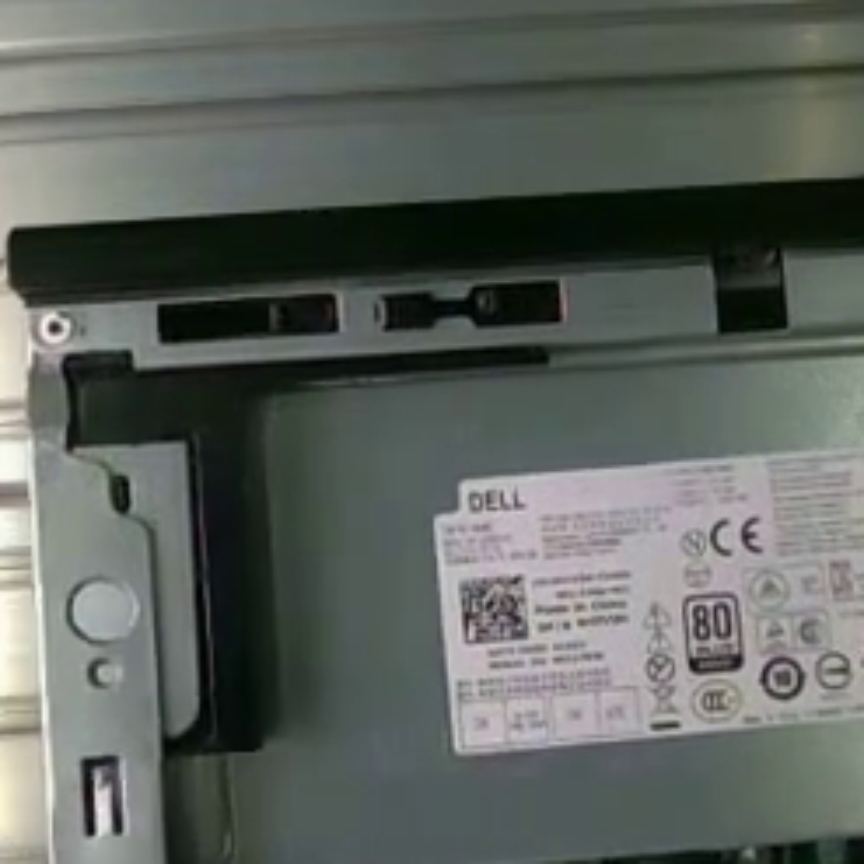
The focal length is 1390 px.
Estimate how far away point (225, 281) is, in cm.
20.5
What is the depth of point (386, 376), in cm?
21.4
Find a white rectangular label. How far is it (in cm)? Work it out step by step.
Position in the image: (673, 599)
Opposite edges: (681, 462), (705, 730)
Size in pixels = √((705 − 681)² + (730 − 462)²) = 269 px
Actual size ≈ 4.2 cm
Depth = focal length × actual size / size in pixels = 1390 × 4.2 / 269 = 21.7 cm
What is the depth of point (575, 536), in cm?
21.5
